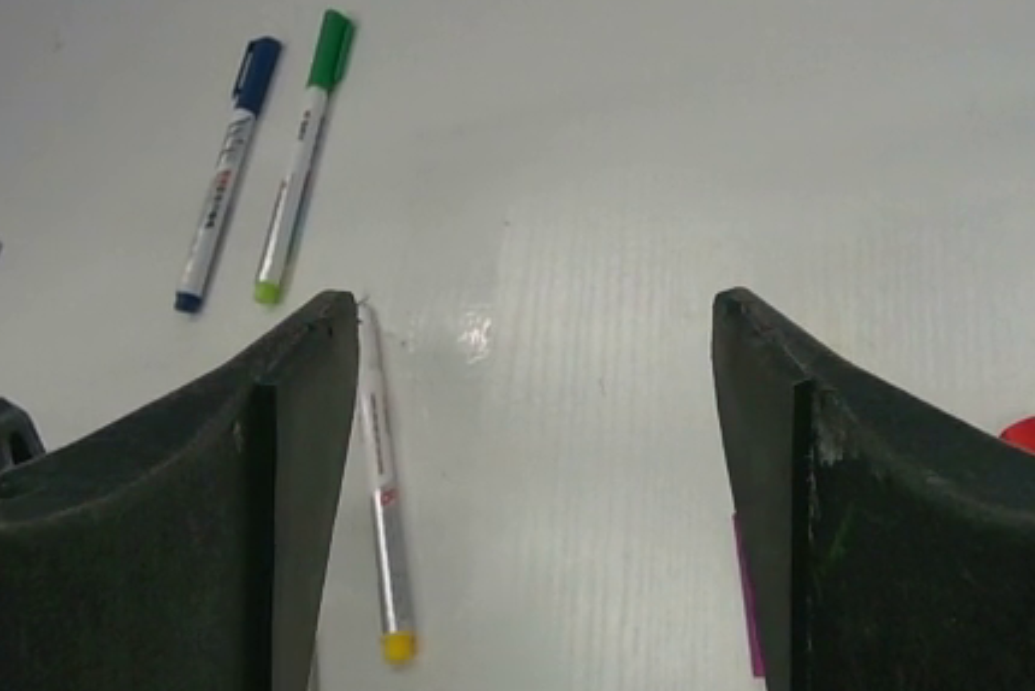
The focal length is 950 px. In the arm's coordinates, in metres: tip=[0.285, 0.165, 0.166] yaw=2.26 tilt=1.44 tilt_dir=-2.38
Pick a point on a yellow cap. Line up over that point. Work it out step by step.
Yellow cap: pixel (398, 644)
Spot straight below the gripper: (807, 501)
Error right in the image ≈ -0.132 m
Error up in the image ≈ -0.030 m
Image right, in the arm's axes = (cos(yaw), sin(yaw)) = (cos(2.26), sin(2.26)) = (-0.636, 0.772)
Image up, in the arm's axes = (-sin(yaw), cos(yaw)) = (-0.772, -0.636)
Move = error right × image right + error up × image up = -0.132 × (-0.636, 0.772) + (-0.030) × (-0.772, -0.636) = (0.107, -0.083) m
Goal = tip + move = (0.285, 0.165) + (0.107, -0.083) = (0.392, 0.082) m
Distance to move = √(0.107² + (-0.083)²) = 0.135 m
Lined up already (within 0.02 m)? 0.135 ≥ 0.02, so no
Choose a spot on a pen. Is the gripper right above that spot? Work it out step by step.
Pen: pixel (249, 90)
Spot straight below the gripper: (807, 501)
Error right in the image ≈ -0.233 m
Error up in the image ≈ 0.217 m
Image right, in the arm's axes = (cos(yaw), sin(yaw)) = (cos(2.26), sin(2.26)) = (-0.636, 0.772)
Image up, in the arm's axes = (-sin(yaw), cos(yaw)) = (-0.772, -0.636)
Move = error right × image right + error up × image up = -0.233 × (-0.636, 0.772) + 0.217 × (-0.772, -0.636) = (-0.019, -0.318) m
Goal = tip + move = (0.285, 0.165) + (-0.019, -0.318) = (0.266, -0.153) m
Distance to move = √((-0.019)² + (-0.318)²) = 0.319 m
Lined up (within 0.02 m)? 0.319 ≥ 0.02, so no
